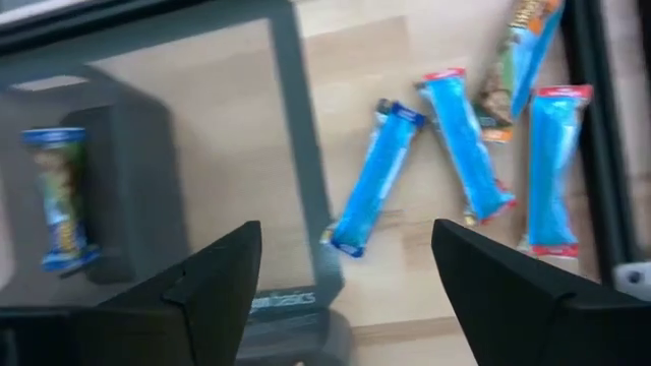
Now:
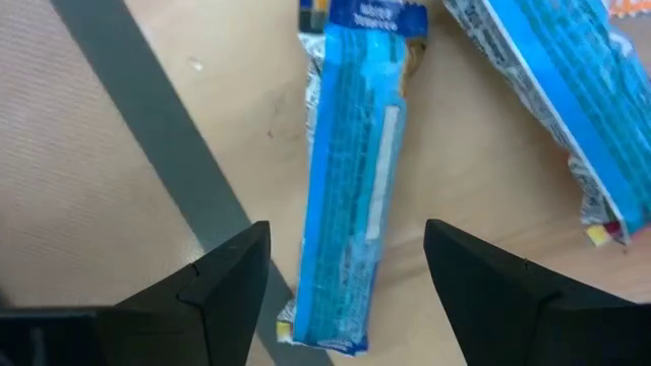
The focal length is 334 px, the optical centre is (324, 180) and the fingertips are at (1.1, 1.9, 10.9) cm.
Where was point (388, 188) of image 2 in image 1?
[394, 179]
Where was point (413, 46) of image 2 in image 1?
[417, 129]
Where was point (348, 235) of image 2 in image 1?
[373, 193]
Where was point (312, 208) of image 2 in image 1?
[363, 176]
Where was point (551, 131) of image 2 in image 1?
[458, 175]
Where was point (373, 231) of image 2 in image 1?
[383, 195]
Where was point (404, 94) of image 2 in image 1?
[410, 145]
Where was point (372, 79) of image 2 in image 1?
[399, 136]
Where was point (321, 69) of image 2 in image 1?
[382, 127]
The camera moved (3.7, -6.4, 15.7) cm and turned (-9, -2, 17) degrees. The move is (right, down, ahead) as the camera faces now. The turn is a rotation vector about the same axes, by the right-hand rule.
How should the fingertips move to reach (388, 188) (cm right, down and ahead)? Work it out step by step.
Same point in image 1: (394, 179)
Lens distortion: small
With the camera's turn undone = (394, 179) rotated by (9, 2, -17) degrees = (396, 104)
Parallax in y = 104 - 188 = -84 px
Pixels from centre = 104 - 180 = -76 px
Depth = (focal length * move down - pixels from centre * move ahead) / parallax = (334 * (-6.4) - (-76) * 15.7) / (-84) = (-2137.6 - (-1193.2)) / (-84) = -944.4 / (-84) = 11.2 cm
Right of the camera = (x - centre x) * depth / focal length = (388 - 324) * 11.2 / 334 = 2.1 cm
Down from the camera = (y - centre y) * depth / focal length = (188 - 180) * 11.2 / 334 = 0.3 cm
Offset = (right, down, depth) - fingertips = (2.1, 0.3, 11.2) - (1.1, 1.9, 10.9) = (1.0, -1.6, 0.3) cm
Would the fingertips close on that exact spot? maybe
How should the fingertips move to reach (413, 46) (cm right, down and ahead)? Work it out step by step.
Same point in image 1: (417, 129)
Lens distortion: small
With the camera's turn undone = (417, 129) rotated by (9, 2, -17) degrees = (406, 45)
Parallax in x = 406 - 413 = -7 px, too small to triangulate
Estimated depth ≈ 10.4 cm
Right of the camera = (x - centre x) * depth / focal length = (413 - 324) * 10.4 / 334 = 2.8 cm
Down from the camera = (y - centre y) * depth / focal length = (46 - 180) * 10.4 / 334 = -4.2 cm
Offset = (right, down, depth) - fingertips = (2.8, -4.2, 10.4) - (1.1, 1.9, 10.9) = (1.7, -6.1, -0.5) cm
Would the fingertips close on that exact spot? no
